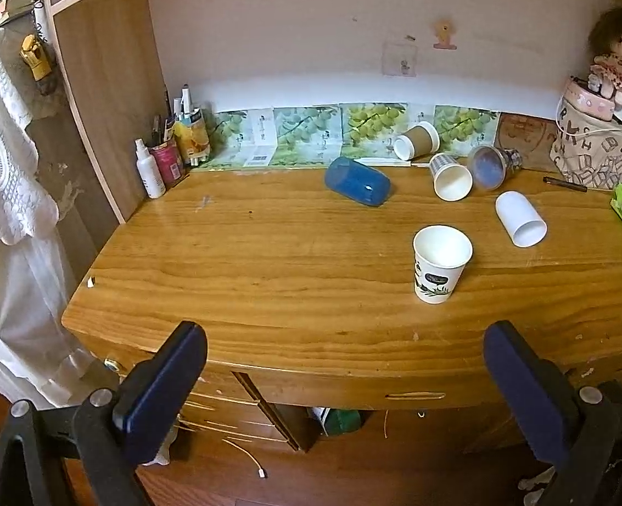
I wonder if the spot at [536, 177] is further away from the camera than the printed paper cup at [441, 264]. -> yes
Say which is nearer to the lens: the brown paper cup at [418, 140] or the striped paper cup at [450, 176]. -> the striped paper cup
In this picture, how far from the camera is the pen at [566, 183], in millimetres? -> 560 millimetres
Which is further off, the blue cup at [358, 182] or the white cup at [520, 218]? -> the blue cup
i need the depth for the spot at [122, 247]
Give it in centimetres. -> 57.4 centimetres
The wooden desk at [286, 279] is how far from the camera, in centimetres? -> 48.2 centimetres
